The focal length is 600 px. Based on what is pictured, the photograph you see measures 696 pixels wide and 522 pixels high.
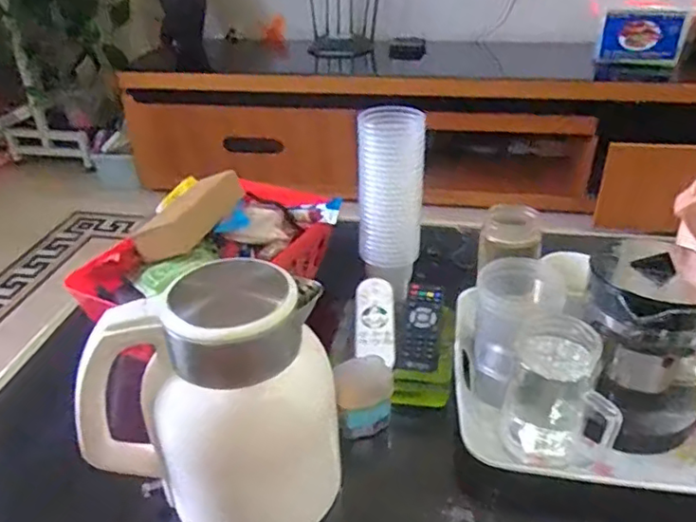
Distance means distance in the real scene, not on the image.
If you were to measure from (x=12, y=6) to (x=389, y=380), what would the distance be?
213.7 cm

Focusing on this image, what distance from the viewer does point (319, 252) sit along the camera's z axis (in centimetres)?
82.3

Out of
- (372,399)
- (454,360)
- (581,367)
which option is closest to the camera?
(581,367)

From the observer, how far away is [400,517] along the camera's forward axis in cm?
61.7

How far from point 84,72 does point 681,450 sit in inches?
81.30

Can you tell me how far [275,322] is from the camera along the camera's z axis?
1.440 feet

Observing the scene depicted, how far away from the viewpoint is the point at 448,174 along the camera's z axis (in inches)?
74.28

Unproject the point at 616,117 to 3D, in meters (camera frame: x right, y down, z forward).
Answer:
(0.859, -0.459, 1.908)

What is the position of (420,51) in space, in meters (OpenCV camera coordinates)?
(0.233, -0.671, 1.915)

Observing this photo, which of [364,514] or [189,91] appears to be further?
[189,91]

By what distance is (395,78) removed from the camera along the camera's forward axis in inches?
76.14

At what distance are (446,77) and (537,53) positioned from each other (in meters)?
0.294

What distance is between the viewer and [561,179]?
1.789 metres

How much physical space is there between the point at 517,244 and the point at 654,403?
0.206m

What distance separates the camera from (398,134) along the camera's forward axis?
69.6 cm

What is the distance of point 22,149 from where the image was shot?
2074 mm

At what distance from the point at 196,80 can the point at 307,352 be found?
1490 mm

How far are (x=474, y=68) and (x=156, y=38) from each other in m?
1.110

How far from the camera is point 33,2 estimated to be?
81.88 inches

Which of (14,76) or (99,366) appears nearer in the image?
(99,366)

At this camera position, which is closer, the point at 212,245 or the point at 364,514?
the point at 364,514

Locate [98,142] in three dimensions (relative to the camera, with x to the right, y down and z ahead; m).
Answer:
(-0.826, -0.390, 1.973)

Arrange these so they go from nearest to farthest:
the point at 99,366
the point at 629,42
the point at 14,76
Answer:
1. the point at 99,366
2. the point at 629,42
3. the point at 14,76
